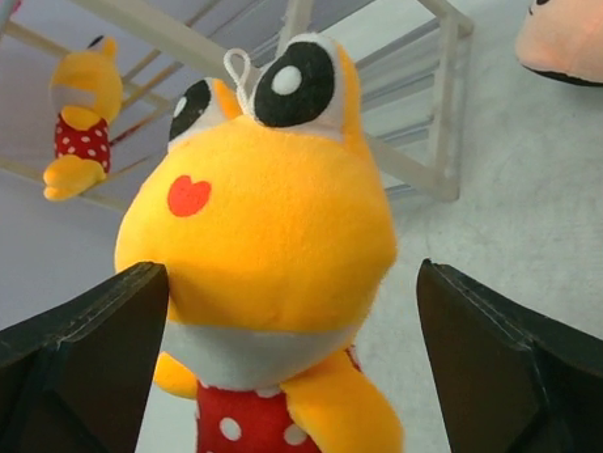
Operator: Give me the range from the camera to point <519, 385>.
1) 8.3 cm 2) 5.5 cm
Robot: 1)
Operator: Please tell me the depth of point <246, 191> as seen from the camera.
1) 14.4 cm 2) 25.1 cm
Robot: 1)
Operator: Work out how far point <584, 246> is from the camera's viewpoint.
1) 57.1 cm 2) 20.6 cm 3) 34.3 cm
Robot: 3)
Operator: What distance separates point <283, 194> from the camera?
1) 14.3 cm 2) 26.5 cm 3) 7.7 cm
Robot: 1)
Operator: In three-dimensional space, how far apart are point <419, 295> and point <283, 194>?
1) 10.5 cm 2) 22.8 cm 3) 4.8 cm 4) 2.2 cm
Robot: 3)
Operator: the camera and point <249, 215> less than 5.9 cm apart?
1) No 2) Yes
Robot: 1)
